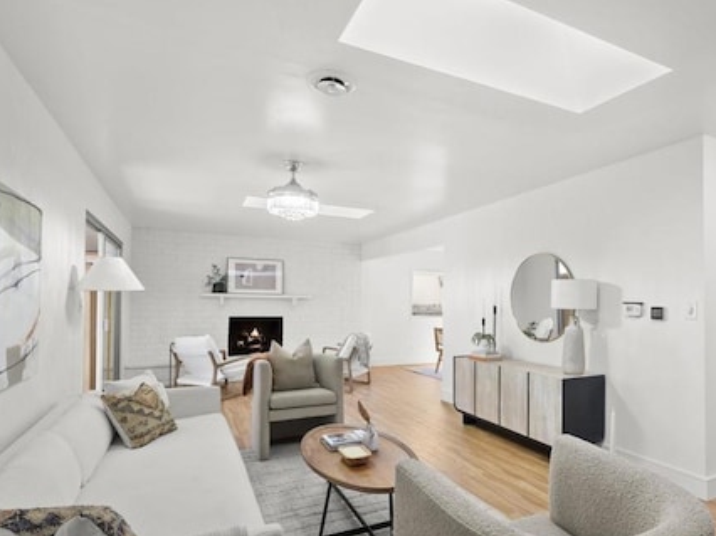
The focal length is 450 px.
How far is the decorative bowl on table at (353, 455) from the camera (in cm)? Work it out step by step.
Edge pixels: (339, 455), (372, 455)
True size: about 17.2 cm
Size in pixels = 372 - 339 = 33 px
Depth = focal length * true size / size in pixels = 450 * 17.2 / 33 = 234.5 cm
